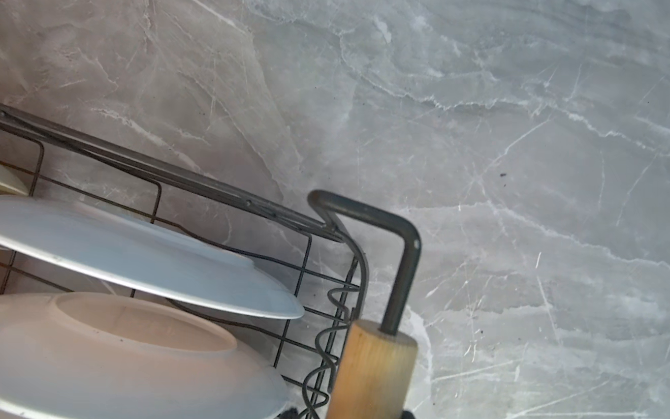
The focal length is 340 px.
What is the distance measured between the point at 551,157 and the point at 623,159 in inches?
2.07

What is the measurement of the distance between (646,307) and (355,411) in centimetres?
28.4

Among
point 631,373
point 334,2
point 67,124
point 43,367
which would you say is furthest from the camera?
point 67,124

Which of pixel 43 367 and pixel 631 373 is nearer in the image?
pixel 43 367

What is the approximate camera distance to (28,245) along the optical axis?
0.15m

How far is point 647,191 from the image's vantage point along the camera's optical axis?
250 mm

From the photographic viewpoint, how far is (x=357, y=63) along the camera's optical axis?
0.996ft

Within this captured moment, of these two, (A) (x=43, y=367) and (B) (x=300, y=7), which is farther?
(B) (x=300, y=7)

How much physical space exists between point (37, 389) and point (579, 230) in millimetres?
332

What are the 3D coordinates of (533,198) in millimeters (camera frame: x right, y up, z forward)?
(158, 8, 264)

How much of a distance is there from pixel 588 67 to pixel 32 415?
38.8 cm

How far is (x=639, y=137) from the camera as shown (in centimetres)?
25.6

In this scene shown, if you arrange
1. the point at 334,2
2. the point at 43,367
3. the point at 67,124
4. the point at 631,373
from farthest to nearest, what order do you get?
the point at 67,124, the point at 334,2, the point at 631,373, the point at 43,367

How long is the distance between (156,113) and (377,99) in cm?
20.2

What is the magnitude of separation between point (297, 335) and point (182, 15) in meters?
0.29

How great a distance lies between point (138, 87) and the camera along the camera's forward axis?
0.34 metres

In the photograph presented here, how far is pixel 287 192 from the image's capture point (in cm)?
29.9

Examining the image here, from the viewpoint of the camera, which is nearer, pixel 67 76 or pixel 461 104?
pixel 461 104

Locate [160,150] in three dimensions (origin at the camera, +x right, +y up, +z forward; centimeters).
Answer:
(-15.8, 4.9, 32.5)

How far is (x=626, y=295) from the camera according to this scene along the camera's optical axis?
0.24 m

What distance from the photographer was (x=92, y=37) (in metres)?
0.35

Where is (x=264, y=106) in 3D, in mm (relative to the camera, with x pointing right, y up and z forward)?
(-61, 84, 313)

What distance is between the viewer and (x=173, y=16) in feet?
1.12
